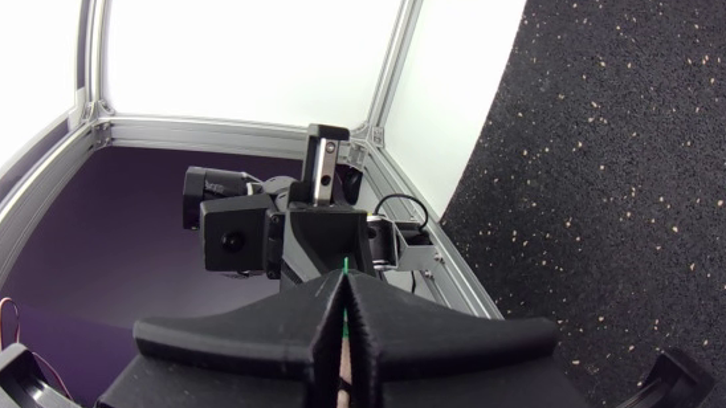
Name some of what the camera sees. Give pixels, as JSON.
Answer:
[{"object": "thin green strip", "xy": [345, 266]}]

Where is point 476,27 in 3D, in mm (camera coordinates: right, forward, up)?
(203, 437, 308)

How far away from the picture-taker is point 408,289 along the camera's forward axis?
621 mm

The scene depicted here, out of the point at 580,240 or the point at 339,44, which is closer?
the point at 580,240

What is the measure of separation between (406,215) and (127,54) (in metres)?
0.74

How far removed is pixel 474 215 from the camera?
43.9 cm

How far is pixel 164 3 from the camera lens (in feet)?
1.48

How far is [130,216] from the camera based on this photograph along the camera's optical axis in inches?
59.60

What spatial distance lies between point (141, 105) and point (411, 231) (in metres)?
0.69

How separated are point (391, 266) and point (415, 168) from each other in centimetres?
24.1

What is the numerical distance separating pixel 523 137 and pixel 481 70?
15.6cm

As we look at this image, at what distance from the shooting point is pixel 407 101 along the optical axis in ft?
2.18

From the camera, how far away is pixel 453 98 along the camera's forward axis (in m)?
0.51

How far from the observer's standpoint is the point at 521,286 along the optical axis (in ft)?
1.13

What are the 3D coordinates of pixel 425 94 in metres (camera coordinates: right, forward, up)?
(0.134, 0.594, 0.228)

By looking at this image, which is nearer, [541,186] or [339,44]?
[541,186]

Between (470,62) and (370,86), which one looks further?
(370,86)

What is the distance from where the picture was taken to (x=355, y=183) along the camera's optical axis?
89.0 cm
